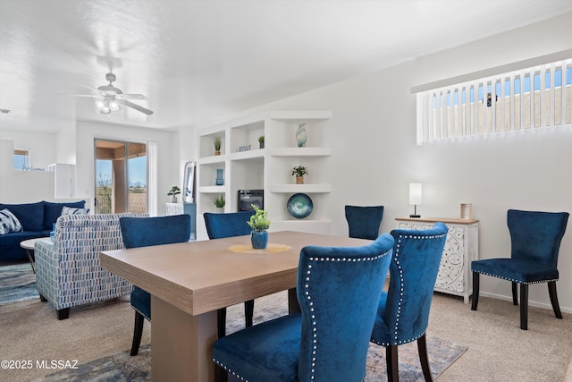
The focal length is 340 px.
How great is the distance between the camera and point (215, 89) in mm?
5254

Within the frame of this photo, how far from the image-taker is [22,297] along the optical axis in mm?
3402

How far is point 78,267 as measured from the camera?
9.44ft

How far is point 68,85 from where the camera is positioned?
494cm

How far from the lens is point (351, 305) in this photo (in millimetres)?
1123

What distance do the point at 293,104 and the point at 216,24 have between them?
250cm

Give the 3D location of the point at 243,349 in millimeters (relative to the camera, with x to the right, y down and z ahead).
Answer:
(-161, 601, 1292)

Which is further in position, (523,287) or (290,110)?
(290,110)

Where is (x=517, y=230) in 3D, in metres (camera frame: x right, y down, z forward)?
(2.10, 0.36, 3.08)

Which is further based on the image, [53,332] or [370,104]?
[370,104]

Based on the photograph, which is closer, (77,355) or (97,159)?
(77,355)

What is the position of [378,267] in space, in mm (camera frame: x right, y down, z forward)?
(316, 259, 1162)

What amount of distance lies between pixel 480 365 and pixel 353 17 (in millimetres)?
2843

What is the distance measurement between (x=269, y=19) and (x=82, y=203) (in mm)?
4989

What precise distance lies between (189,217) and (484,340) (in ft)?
7.61

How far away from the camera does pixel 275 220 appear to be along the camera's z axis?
16.7 feet

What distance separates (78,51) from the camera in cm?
374

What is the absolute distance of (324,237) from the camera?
8.31 feet

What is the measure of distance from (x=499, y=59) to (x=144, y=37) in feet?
11.7

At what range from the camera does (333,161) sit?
4965 mm

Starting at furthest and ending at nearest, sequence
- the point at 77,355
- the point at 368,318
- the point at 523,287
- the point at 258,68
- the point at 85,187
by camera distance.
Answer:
the point at 85,187, the point at 258,68, the point at 523,287, the point at 77,355, the point at 368,318

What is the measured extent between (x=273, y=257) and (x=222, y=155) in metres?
4.70

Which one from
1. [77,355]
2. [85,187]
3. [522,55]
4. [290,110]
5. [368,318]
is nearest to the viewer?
[368,318]
